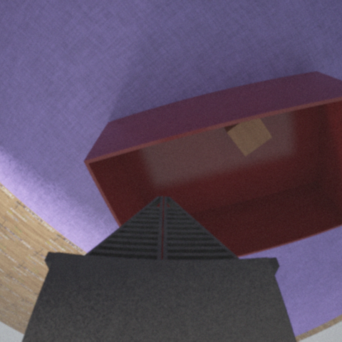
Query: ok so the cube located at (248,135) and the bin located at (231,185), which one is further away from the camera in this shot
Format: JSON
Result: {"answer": "bin"}
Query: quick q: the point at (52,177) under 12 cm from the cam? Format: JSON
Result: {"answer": false}
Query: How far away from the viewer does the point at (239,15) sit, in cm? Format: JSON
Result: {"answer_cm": 19.8}
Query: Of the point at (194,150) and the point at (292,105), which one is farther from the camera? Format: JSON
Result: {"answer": "point at (194,150)"}
